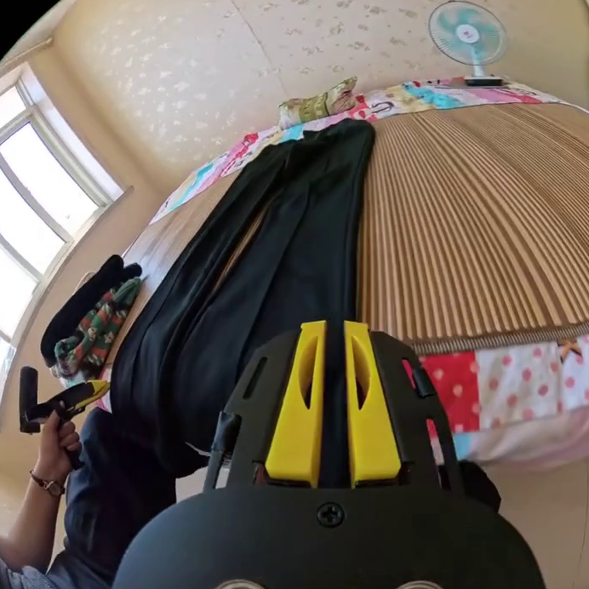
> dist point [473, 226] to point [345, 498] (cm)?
30.6 cm.
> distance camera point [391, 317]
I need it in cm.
20.7 cm.
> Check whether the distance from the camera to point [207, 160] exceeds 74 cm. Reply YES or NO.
YES.
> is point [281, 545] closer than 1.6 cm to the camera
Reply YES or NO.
NO.
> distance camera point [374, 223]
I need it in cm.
31.0 cm.
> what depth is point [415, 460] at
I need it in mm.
50 mm.
